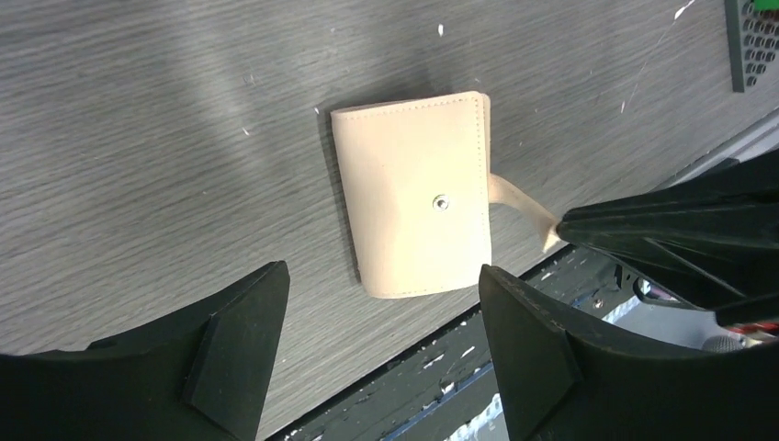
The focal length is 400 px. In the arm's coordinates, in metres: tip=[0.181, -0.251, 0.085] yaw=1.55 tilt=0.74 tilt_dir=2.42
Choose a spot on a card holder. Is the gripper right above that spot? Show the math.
Card holder: at (423, 187)
Going straight down, the gripper lands at: (313, 218)
Gap right in the picture ≈ 0.046 m
Gap up in the picture ≈ 0.018 m
Picture right, in the arm's axes = (cos(yaw), sin(yaw)) = (cos(1.55), sin(1.55)) = (0.021, 1.000)
Picture up, in the arm's axes = (-sin(yaw), cos(yaw)) = (-1.000, 0.021)
Move = gap right × picture right + gap up × picture up = 0.046 × (0.021, 1.000) + 0.018 × (-1.000, 0.021) = (-0.017, 0.046) m
New position = tip + move = (0.181, -0.251) + (-0.017, 0.046) = (0.164, -0.205) m
Length of the move = √((-0.017)² + 0.046²) = 0.049 m
Lined up (within 0.02 m)? 0.049 ≥ 0.02, so no
